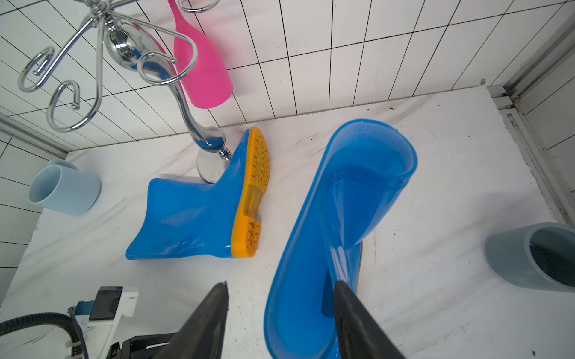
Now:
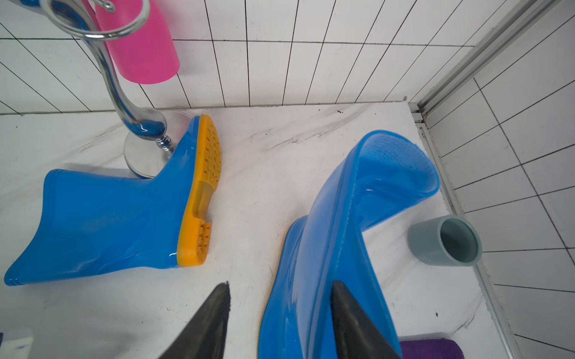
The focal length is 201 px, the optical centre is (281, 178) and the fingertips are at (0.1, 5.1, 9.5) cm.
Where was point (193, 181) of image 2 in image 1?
[243, 185]
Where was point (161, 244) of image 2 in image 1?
[219, 237]
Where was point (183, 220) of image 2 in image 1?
[235, 218]
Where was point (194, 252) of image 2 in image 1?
[244, 245]
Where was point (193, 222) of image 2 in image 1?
[244, 219]
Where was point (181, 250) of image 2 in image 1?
[234, 243]
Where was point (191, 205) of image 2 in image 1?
[242, 205]
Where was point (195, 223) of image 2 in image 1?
[245, 221]
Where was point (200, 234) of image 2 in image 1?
[249, 230]
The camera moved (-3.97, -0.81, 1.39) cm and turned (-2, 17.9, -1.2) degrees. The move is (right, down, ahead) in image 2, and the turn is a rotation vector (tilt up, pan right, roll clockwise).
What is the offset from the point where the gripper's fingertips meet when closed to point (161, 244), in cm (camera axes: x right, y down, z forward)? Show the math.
Match in image 1: (219, 237)
Lens distortion: small
Corrected for the turn = (219, 237) rotated by (2, -17.9, 1.2) degrees = (140, 236)
Parallax in x = 140 - 161 = -21 px
Pixels from centre = 140 - 281 = -141 px
Depth = (focal length · move right - pixels from centre · move ahead) / parallax = (201 · (-3.97) - (-141) · 1.39) / (-21) = (-797.97 - (-195.99)) / (-21) = -601.98 / (-21) = 28.7 cm
Right of the camera ≈ -17.0 cm
Down from the camera ≈ 8.8 cm
From the fingertips = (right, down, depth) - fingertips = (-17.0, 8.8, 28.7) - (0.1, 5.1, 9.5) = (-17.1, 3.7, 19.2) cm
Between the fingers? no
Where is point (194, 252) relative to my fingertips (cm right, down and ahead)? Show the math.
Match in image 1: (244, 245)
Lens distortion: small
Corrected for the turn = (244, 245) rotated by (2, -17.9, 1.2) degrees = (172, 243)
Parallax in x = 172 - 194 = -22 px
Pixels from centre = 172 - 281 = -109 px
Depth = (focal length · move right - pixels from centre · move ahead) / parallax = (201 · (-3.97) - (-109) · 1.39) / (-22) = (-797.97 - (-151.51)) / (-22) = -646.46 / (-22) = 29.4 cm
Right of the camera ≈ -12.6 cm
Down from the camera ≈ 10.0 cm
From the fingertips = (right, down, depth) - fingertips = (-12.6, 10.0, 29.4) - (0.1, 5.1, 9.5) = (-12.7, 4.9, 19.9) cm
Between the fingers? no
